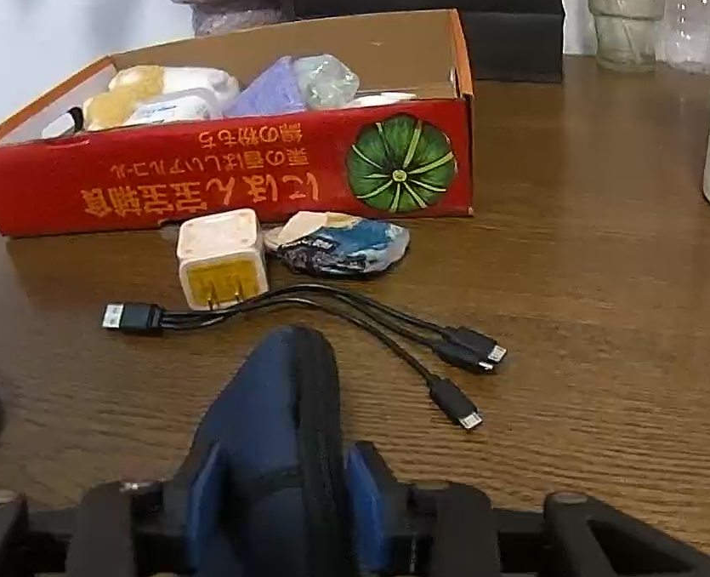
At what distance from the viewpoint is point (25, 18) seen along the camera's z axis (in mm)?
780

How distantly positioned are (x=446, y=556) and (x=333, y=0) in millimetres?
568

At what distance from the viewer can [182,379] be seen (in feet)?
0.867

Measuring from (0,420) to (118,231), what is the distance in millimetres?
164

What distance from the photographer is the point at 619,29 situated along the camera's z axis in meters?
0.528

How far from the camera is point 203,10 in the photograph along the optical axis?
1.947 ft

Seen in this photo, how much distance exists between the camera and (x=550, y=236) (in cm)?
32.7

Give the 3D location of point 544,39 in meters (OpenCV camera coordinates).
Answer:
(0.170, -0.217, 0.510)

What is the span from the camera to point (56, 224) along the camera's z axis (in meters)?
0.385

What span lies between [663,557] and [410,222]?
287 mm

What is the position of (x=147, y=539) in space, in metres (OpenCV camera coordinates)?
(-0.031, 0.039, 0.089)

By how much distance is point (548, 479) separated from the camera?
0.670ft

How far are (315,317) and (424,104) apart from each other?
119 mm

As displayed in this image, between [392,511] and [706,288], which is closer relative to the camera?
[392,511]

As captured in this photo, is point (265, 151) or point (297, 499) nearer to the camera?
point (297, 499)

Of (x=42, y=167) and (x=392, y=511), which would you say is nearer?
(x=392, y=511)

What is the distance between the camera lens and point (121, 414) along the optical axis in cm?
24.9
